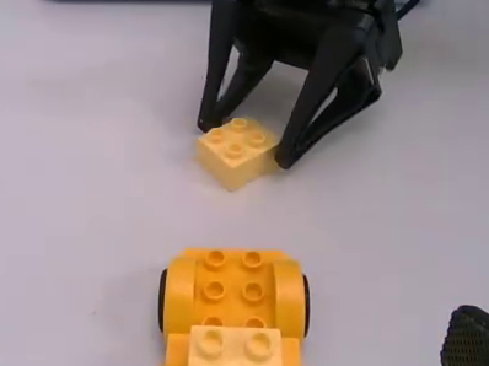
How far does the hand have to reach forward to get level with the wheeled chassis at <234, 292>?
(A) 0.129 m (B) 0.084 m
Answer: (B) 0.084 m
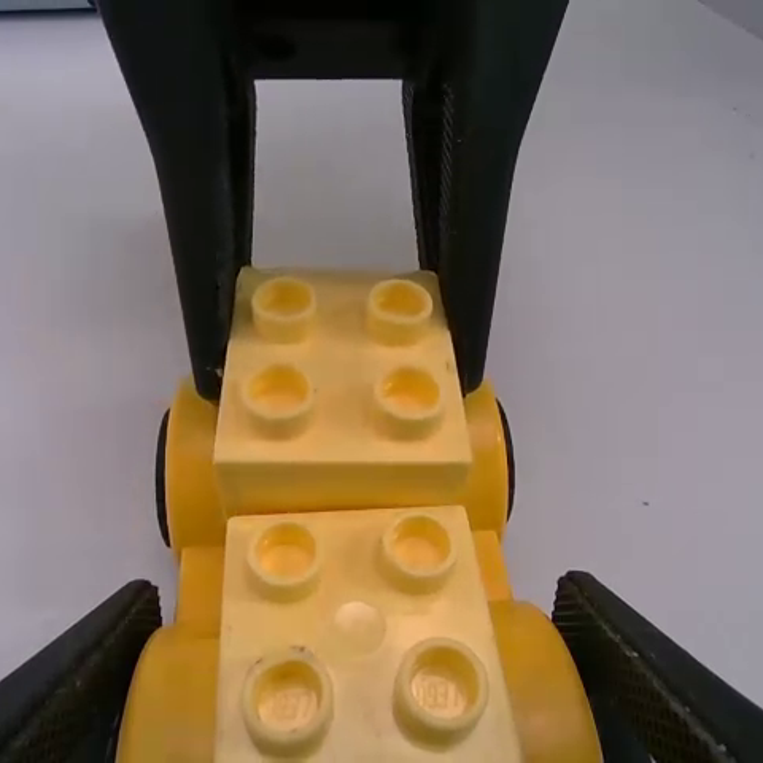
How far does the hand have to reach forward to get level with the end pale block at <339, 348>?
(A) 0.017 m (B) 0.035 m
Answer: (A) 0.017 m
